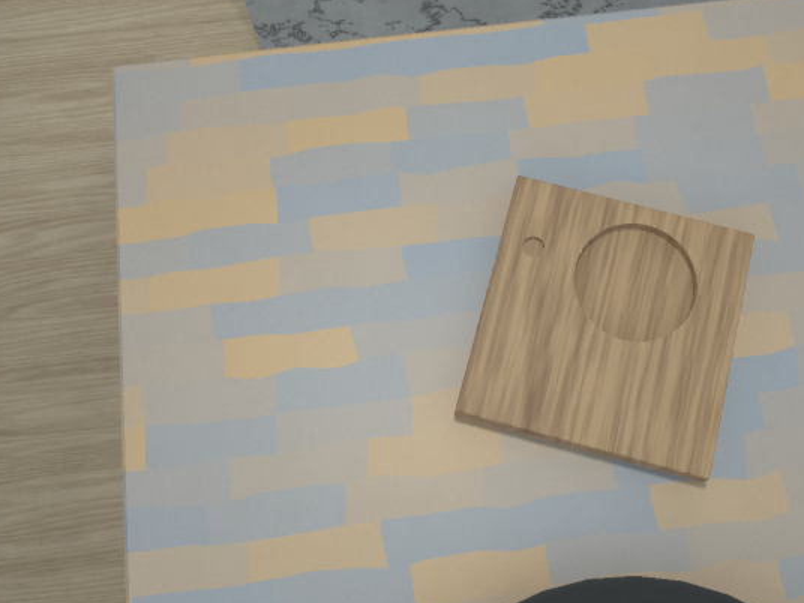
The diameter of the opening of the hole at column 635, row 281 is 0.053 meters.
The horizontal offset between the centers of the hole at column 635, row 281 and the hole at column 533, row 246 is 0.046 meters.
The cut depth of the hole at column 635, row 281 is 0.007 meters.
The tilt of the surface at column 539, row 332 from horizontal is 0 deg.
